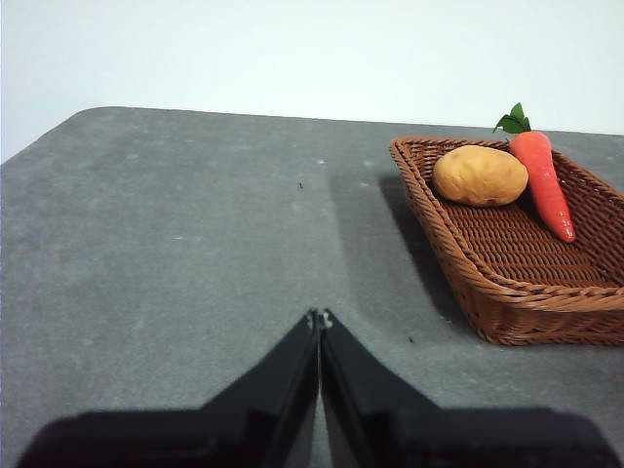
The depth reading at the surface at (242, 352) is 0.285 m.
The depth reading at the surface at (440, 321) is 0.327 m.
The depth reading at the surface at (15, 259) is 0.348 m.
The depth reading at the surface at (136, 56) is 0.687 m.
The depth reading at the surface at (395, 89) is 0.742 m.
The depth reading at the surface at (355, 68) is 0.721 m.
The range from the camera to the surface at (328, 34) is 0.693 m.
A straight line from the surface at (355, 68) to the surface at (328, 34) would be 0.068 m long.
